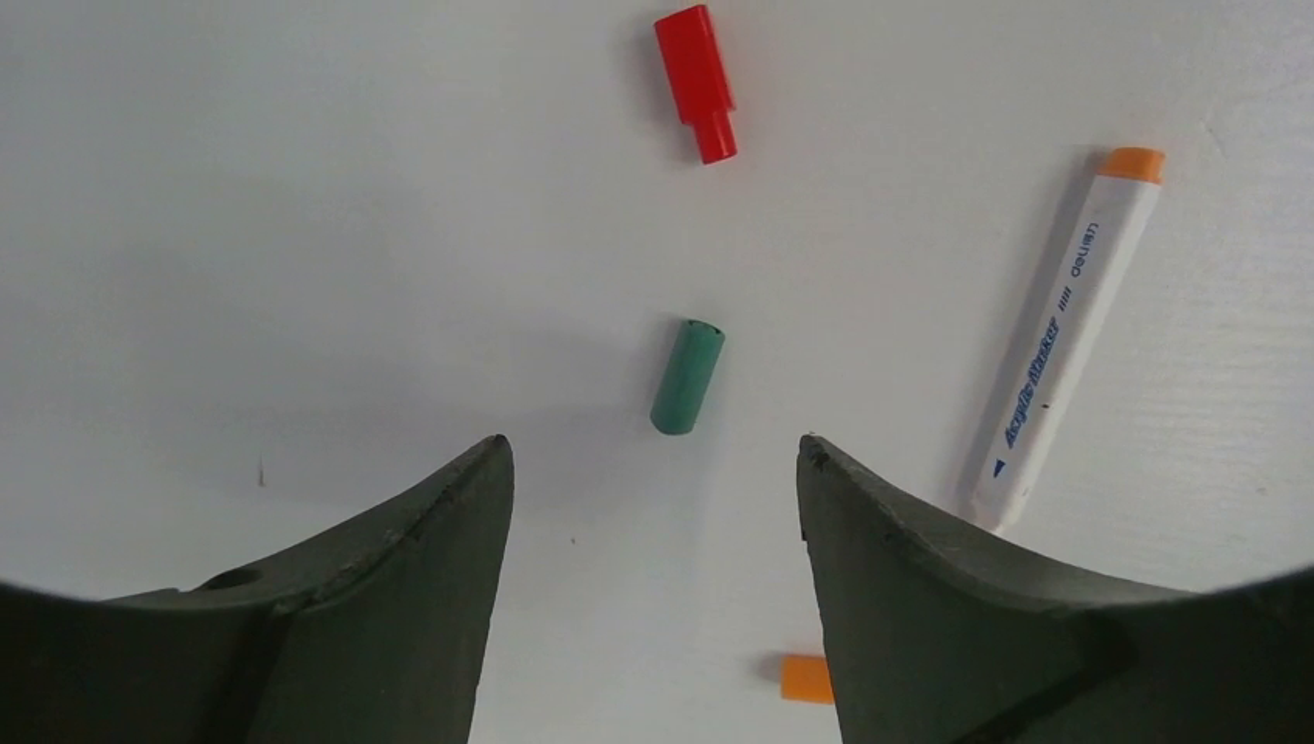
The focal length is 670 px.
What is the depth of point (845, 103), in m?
0.156
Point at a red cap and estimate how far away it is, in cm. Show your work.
Position in the image: (687, 37)
Opposite edges: (673, 92), (726, 78)
Span in pixels = sqrt((726 - 673)^2 + (92 - 78)^2) = 55 px
Actual span: about 1.2 cm
Distance from the camera = focal length * actual span / span in pixels = 670 * 1.2 / 55 = 14.6 cm
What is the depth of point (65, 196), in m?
0.208
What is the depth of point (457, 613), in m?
0.109
